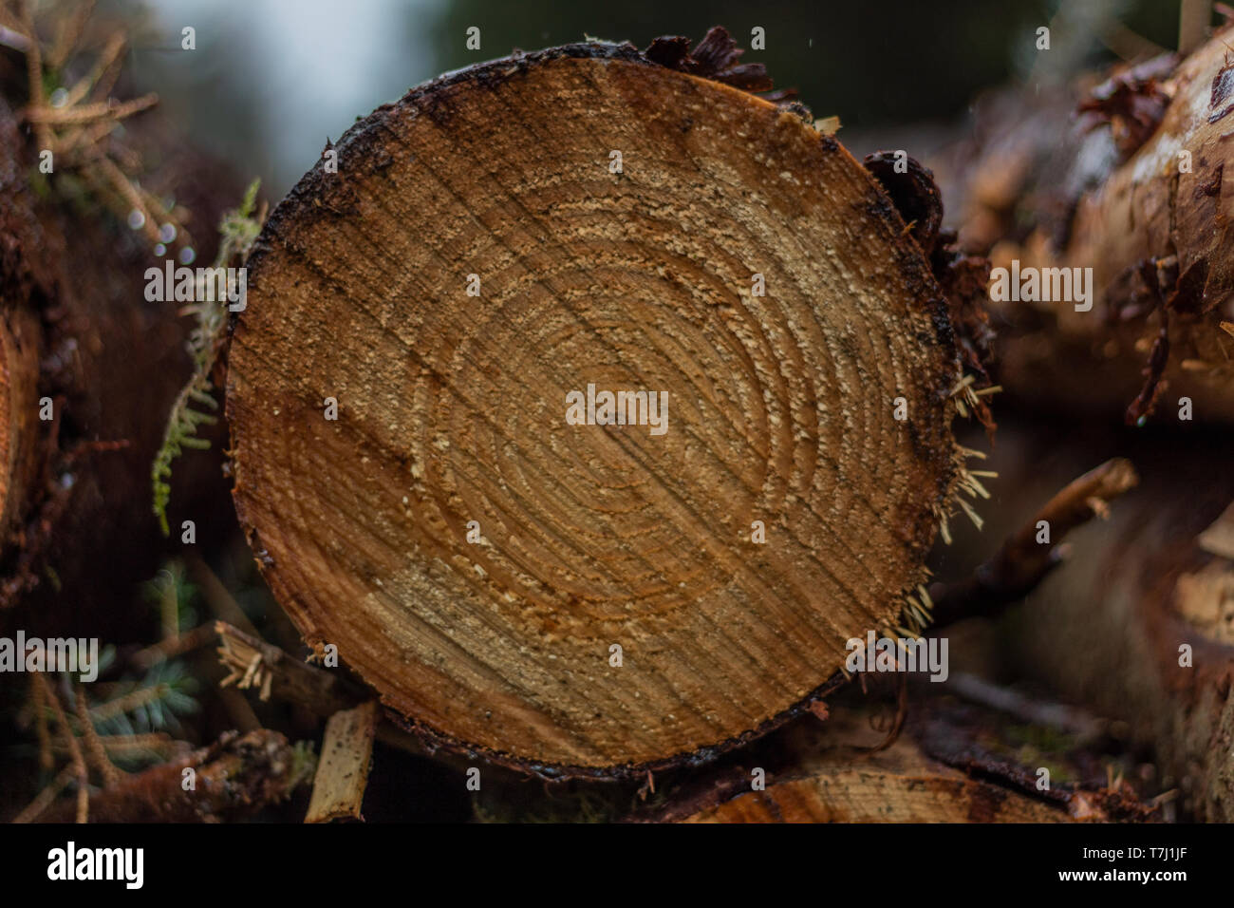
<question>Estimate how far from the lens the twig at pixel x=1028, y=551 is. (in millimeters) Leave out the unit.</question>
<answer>392</answer>
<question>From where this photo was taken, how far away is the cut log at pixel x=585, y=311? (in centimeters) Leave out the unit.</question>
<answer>30</answer>
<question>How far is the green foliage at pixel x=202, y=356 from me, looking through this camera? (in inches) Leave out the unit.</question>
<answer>14</answer>
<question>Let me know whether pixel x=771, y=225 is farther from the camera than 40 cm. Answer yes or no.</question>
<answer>no</answer>
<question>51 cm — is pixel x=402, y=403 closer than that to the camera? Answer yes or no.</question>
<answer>yes</answer>
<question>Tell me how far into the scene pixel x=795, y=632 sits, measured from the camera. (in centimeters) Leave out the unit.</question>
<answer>32</answer>
